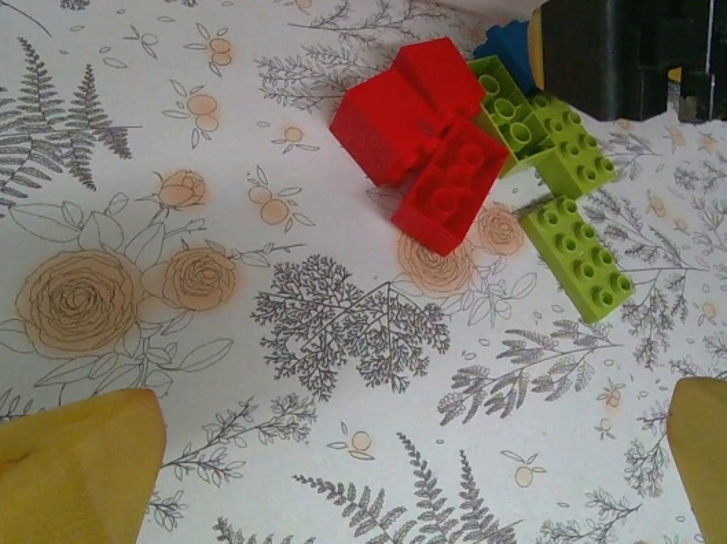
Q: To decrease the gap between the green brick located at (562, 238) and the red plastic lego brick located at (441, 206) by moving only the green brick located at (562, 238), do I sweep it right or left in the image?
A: Left
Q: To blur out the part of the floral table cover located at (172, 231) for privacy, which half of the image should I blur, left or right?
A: Left
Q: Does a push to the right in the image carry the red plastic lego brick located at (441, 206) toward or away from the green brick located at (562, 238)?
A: Toward
